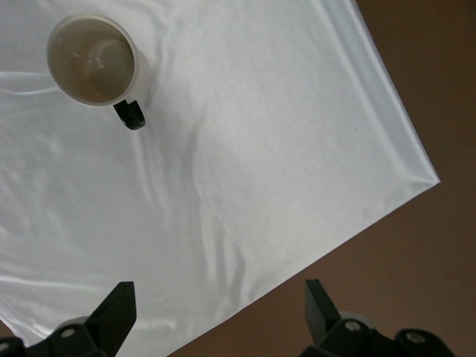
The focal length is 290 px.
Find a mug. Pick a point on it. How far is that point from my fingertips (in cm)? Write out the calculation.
Where the fingertips would meet: pixel (220, 284), depth ≈ 16.4 cm
Mug: pixel (94, 60), depth ≈ 37.5 cm
Forward = object depth - fingertip depth = 37.5 - 16.4 = 21.1 cm
Right of the fingertips ≈ -18.0 cm
Down from the fingertips ≈ -21.6 cm
Straight-line distance = sqrt(forward^2 + right^2 + down^2) = sqrt(21.1^2 + (-18.0)^2 + (-21.6)^2) = 35.2 cm
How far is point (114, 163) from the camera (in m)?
0.41
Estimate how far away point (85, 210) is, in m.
0.42
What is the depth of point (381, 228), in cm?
47.8
